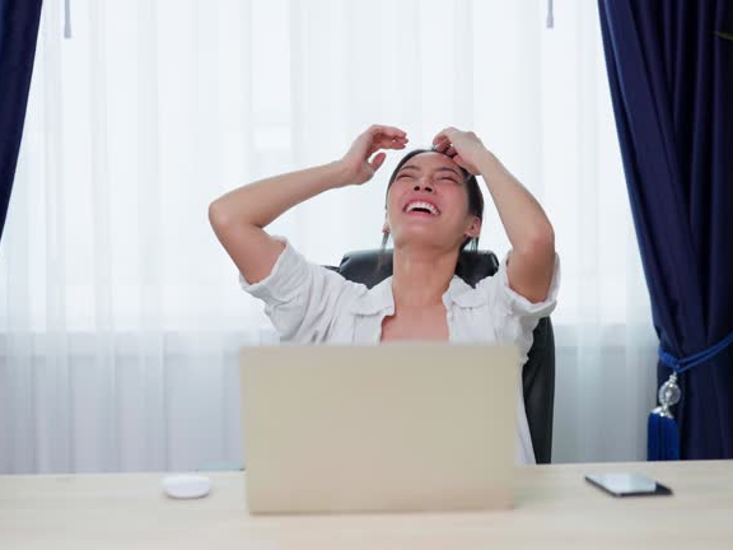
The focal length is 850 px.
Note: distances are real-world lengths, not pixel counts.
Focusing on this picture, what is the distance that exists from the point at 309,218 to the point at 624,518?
166cm

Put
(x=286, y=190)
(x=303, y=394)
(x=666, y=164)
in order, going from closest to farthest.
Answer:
(x=303, y=394)
(x=286, y=190)
(x=666, y=164)

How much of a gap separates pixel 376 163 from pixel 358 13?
2.08 ft

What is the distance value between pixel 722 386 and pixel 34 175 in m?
2.08

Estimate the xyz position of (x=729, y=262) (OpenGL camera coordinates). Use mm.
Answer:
(1066, 35, -2453)

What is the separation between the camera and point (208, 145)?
2.44m

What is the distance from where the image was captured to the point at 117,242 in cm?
246

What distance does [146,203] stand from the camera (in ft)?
7.98

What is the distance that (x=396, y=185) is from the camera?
6.52ft

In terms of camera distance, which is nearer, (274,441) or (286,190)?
(274,441)

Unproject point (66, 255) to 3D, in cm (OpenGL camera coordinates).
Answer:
(-85, 6, -245)

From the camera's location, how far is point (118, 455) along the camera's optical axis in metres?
2.47

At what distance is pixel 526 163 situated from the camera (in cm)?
244

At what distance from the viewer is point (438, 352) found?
866mm

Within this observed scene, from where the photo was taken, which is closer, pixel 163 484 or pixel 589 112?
pixel 163 484

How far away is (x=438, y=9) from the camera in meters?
2.48

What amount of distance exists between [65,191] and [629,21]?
168cm

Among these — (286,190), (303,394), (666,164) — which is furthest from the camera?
(666,164)

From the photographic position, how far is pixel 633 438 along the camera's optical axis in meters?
2.49

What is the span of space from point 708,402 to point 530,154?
2.91 ft

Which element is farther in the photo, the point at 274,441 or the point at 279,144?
the point at 279,144

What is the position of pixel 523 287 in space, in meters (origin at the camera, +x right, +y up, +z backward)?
(0.33, -0.03, -1.78)

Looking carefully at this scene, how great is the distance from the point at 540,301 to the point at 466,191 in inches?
13.6
